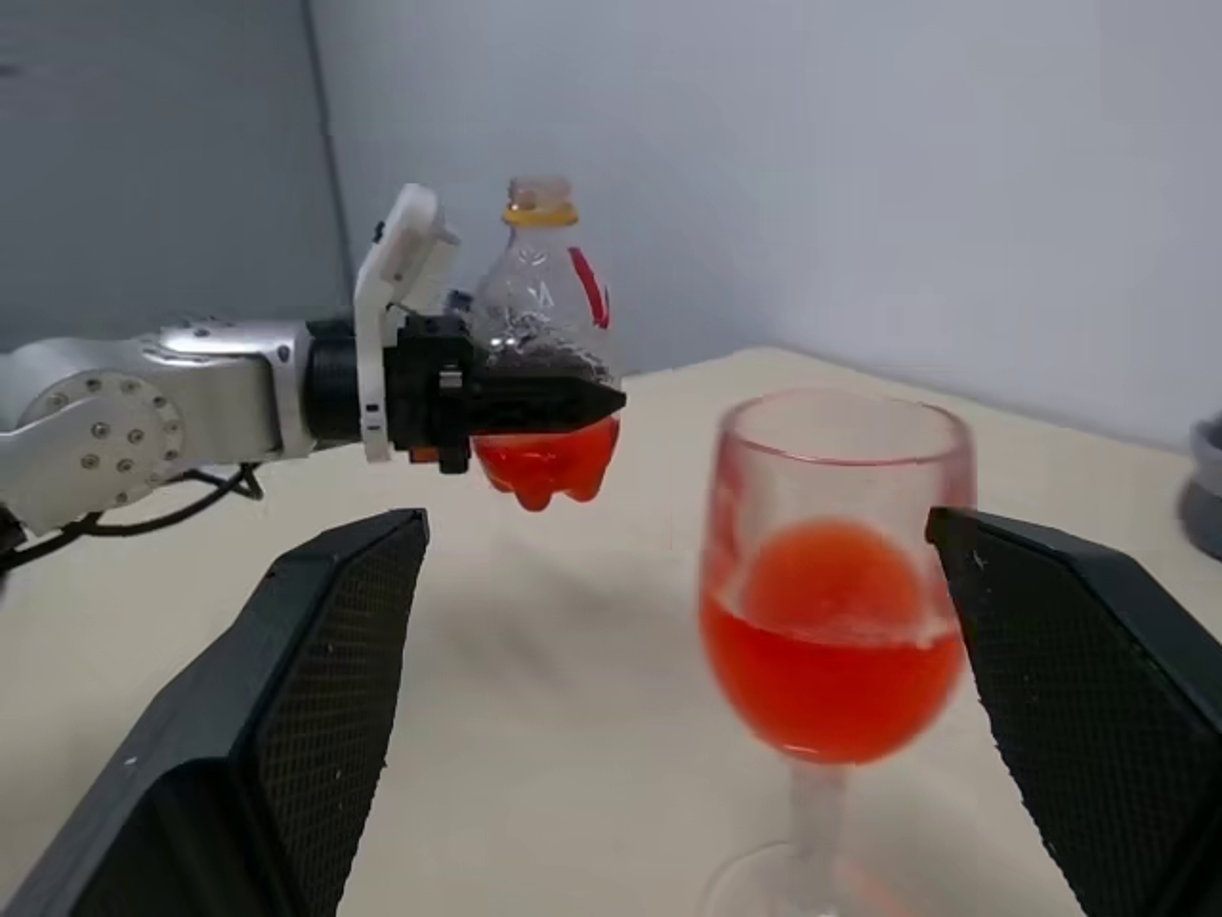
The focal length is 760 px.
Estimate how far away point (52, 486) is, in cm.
26.1
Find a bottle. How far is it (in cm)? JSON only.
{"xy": [541, 310], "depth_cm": 30.8}
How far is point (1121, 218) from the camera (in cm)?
57.3
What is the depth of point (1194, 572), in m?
0.428
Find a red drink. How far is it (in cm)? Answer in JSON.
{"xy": [537, 469], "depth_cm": 33.0}
